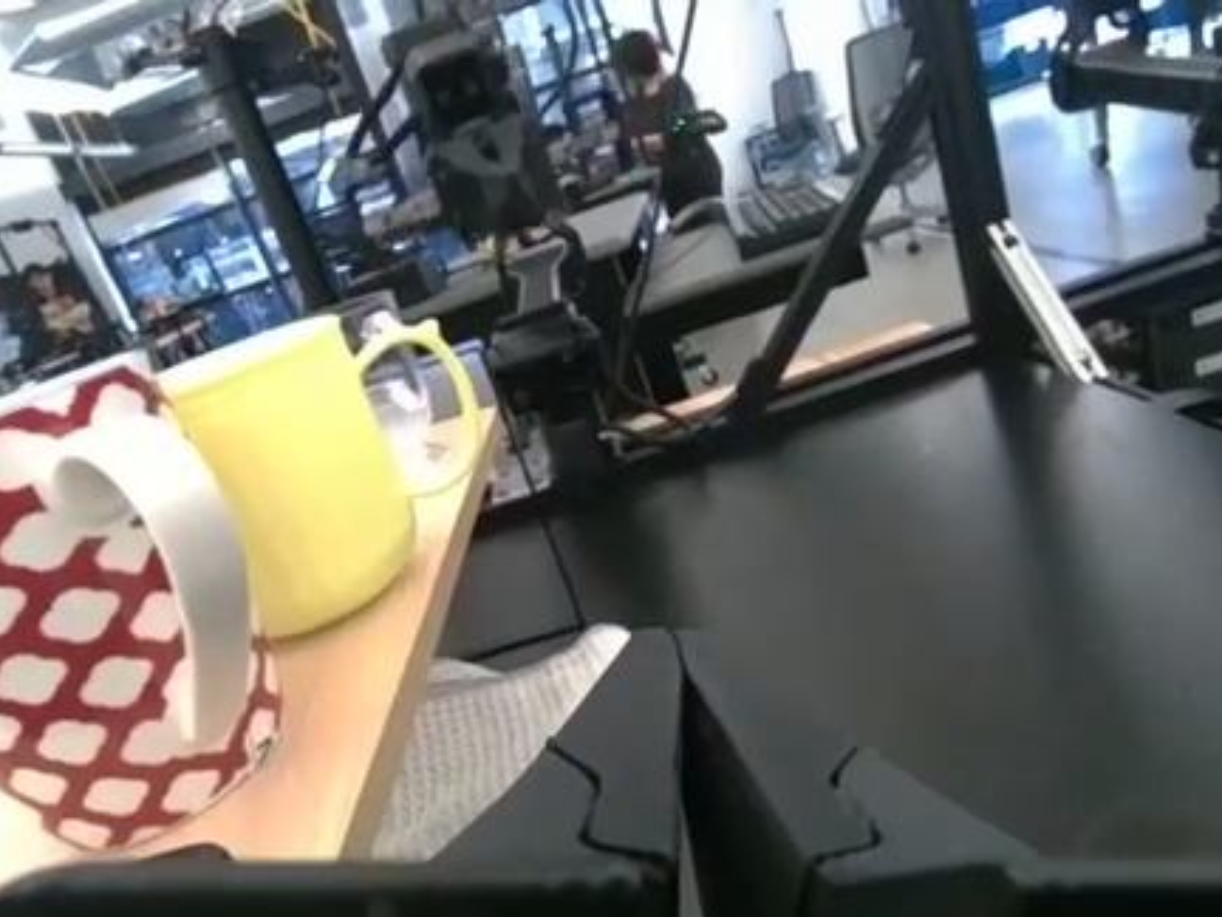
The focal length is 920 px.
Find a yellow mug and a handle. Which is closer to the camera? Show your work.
Yellow mug: pixel (267, 397), depth ≈ 26.8 cm
Handle: pixel (128, 468), depth ≈ 17.5 cm
Depths: 17.5 < 26.8
Closer: handle
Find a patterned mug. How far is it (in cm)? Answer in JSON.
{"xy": [15, 539], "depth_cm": 18.3}
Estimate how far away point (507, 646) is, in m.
0.562
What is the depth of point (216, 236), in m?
4.818
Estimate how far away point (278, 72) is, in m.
1.162
